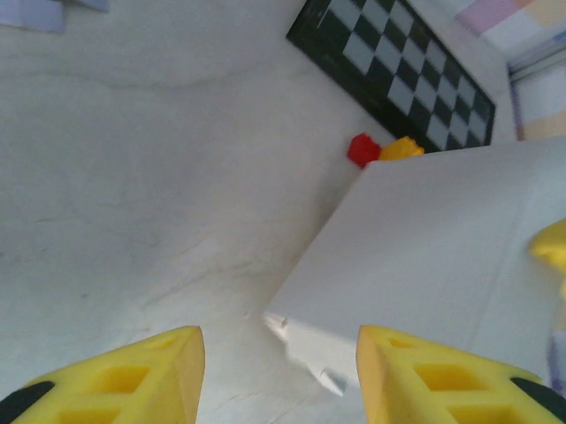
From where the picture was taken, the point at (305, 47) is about 414 millimetres away.
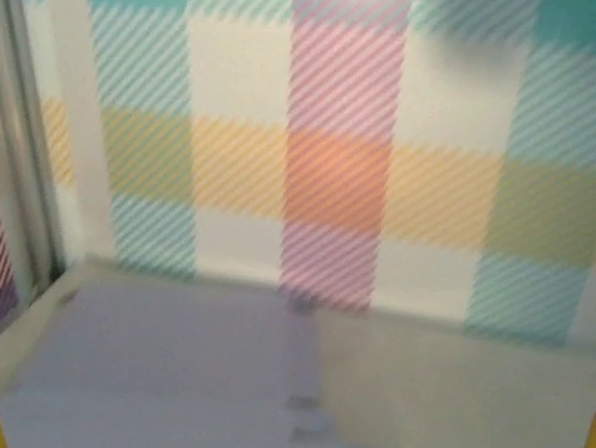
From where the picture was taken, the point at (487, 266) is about 498 millimetres away.
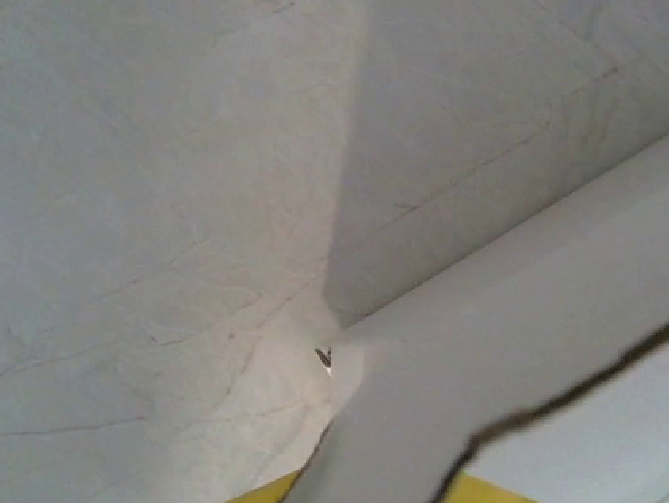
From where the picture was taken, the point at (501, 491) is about 75 millimetres away.
